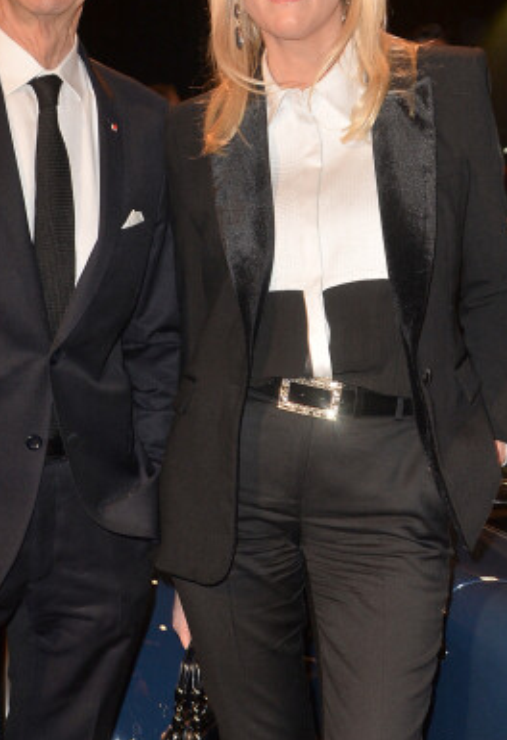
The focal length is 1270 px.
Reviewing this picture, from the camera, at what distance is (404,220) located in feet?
5.58

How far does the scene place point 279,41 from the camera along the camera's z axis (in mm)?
1810

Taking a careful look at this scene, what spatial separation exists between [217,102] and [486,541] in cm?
81

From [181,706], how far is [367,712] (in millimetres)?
414

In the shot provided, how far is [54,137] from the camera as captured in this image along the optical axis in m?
1.79

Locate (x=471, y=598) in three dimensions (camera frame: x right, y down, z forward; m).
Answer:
(0.32, 0.34, 1.87)

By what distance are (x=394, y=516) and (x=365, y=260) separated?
343 millimetres

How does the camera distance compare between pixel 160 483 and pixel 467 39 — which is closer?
pixel 160 483

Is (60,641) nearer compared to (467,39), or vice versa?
(60,641)

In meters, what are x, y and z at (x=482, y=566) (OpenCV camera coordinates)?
(0.36, 0.31, 1.97)

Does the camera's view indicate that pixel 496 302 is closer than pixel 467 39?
Yes

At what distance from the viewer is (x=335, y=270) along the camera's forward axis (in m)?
1.74

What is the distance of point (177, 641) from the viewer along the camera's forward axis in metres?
2.19

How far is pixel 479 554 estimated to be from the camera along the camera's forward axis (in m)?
1.88

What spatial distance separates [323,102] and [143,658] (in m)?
0.97

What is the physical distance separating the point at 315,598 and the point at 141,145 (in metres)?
0.71

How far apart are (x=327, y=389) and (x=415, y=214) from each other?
0.25 m

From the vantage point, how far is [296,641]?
1.82 m

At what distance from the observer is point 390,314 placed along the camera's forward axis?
5.63 ft

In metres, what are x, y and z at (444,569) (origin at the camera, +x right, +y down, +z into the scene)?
(0.26, 0.27, 1.73)

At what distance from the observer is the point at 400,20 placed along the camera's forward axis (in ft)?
36.4
